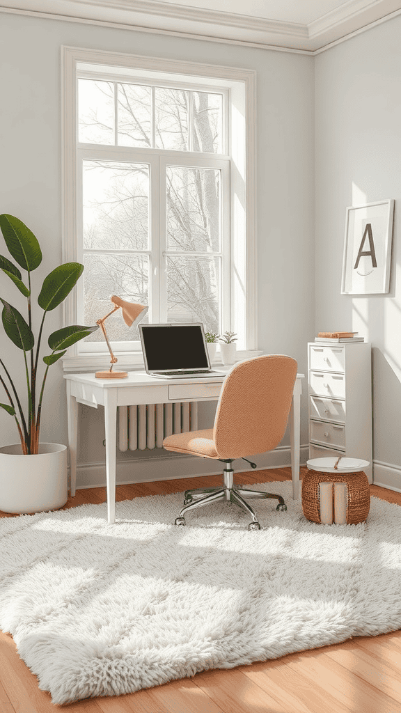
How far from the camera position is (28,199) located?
160 inches

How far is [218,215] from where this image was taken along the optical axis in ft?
15.7

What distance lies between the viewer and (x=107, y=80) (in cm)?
441

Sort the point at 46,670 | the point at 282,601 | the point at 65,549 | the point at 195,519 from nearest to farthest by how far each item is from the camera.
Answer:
the point at 46,670
the point at 282,601
the point at 65,549
the point at 195,519

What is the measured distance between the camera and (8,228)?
3.70 m

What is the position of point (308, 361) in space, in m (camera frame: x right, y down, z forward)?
(0.71, 0.03, 4.61)

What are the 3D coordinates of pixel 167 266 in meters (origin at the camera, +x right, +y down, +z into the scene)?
(-0.22, -0.59, 4.58)

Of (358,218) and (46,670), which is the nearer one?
(46,670)

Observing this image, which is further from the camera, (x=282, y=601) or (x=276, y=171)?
(x=276, y=171)

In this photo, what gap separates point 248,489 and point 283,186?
2.11m

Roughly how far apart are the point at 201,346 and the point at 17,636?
2224 mm

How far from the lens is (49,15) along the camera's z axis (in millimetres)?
4074

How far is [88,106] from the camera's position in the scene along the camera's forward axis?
14.4 feet

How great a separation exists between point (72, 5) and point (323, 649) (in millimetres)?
3593

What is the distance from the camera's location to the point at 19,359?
409 cm

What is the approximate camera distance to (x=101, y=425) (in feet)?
14.2

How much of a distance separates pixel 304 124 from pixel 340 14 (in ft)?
2.52

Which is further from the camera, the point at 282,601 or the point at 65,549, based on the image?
the point at 65,549

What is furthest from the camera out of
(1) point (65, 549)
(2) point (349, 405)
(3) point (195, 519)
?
(2) point (349, 405)

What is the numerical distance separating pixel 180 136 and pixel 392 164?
4.53ft

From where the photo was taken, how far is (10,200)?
4.04 metres

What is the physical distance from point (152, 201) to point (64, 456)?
5.66 feet

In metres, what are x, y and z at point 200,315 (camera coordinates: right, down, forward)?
(0.00, -0.27, 4.72)
